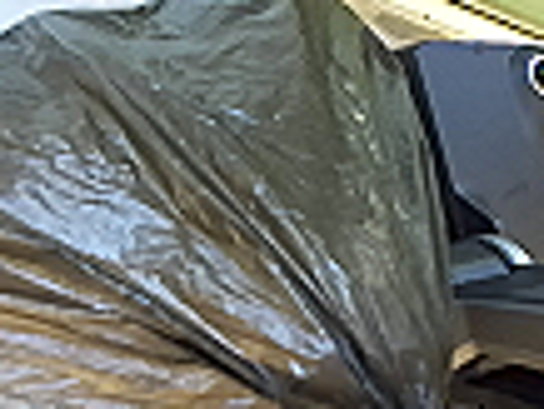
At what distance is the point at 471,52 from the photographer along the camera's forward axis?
0.561m

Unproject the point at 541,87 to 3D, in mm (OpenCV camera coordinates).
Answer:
(352, -154, 574)

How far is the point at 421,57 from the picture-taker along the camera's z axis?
21.51 inches

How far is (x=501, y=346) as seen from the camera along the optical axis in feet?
0.882

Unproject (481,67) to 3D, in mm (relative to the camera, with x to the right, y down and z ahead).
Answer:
(265, -173, 560)

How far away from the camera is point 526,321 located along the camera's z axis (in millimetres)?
251

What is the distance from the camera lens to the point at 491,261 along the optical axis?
1.351 feet

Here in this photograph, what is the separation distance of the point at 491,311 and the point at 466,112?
340 millimetres

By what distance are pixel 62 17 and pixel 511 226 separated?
1.646 ft

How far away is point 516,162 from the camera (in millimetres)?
546

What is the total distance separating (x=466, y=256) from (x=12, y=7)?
70.2 cm

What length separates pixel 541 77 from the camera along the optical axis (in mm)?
576

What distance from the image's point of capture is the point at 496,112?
1.812ft

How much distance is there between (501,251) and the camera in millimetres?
423

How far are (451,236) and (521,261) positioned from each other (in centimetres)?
10.2

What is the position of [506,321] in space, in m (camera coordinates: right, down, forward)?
(0.141, 0.071, 0.263)
